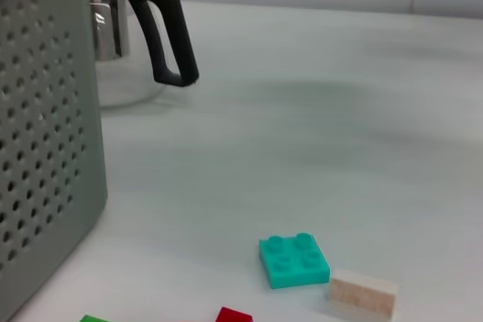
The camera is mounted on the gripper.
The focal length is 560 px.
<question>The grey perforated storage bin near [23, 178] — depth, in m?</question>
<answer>0.260m</answer>
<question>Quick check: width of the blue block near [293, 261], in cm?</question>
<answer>3.3cm</answer>
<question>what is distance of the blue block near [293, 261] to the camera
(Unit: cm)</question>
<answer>29.9cm</answer>
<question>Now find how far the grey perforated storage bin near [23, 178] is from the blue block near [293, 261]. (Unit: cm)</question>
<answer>14.3cm</answer>
